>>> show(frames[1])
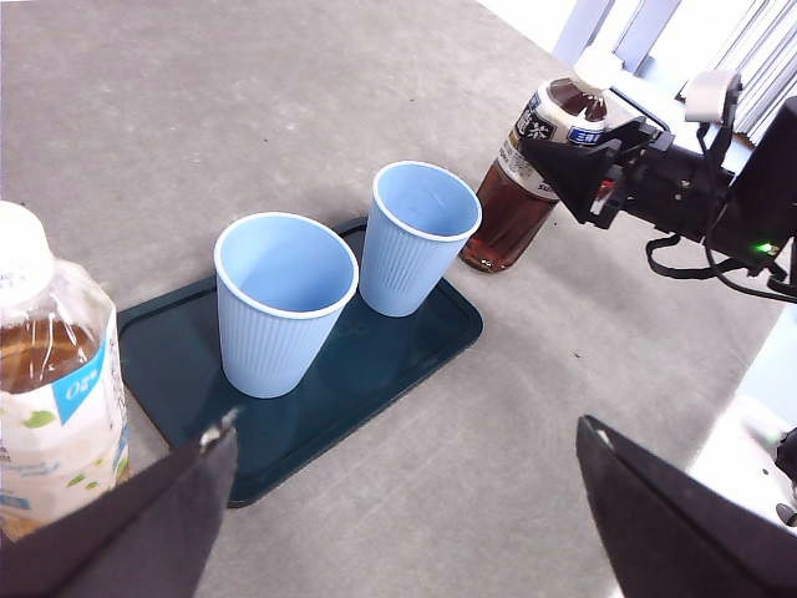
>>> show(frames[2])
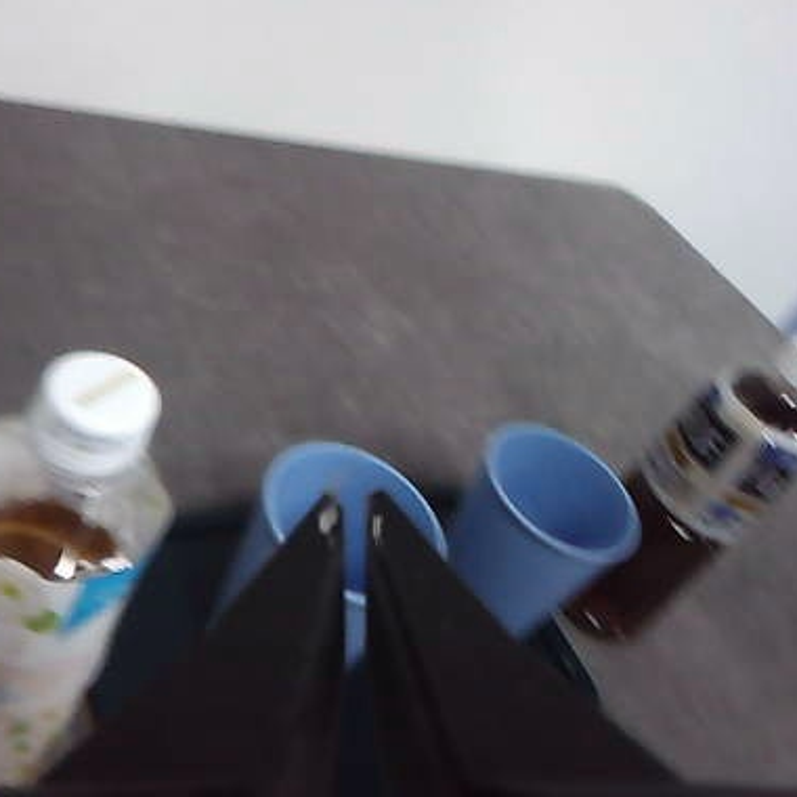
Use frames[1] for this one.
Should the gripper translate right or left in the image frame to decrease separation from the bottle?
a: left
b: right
b
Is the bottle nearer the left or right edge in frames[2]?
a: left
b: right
b
